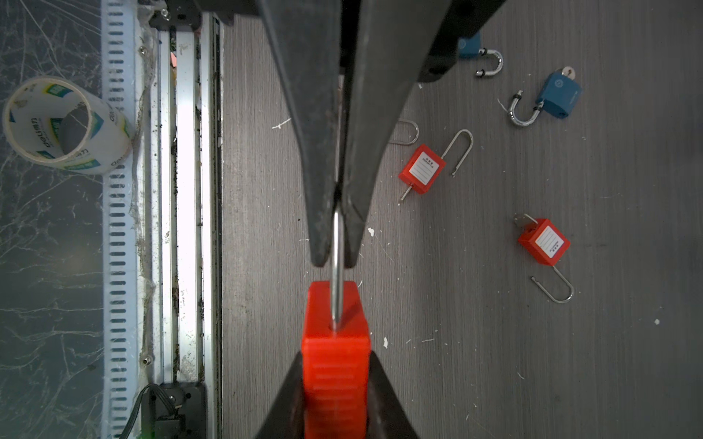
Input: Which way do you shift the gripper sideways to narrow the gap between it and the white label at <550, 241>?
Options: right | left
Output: right
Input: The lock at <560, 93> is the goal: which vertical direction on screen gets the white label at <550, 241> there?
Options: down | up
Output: up
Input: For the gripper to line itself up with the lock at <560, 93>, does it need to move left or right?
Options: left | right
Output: right
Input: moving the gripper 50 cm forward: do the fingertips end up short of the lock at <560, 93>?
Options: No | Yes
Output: No
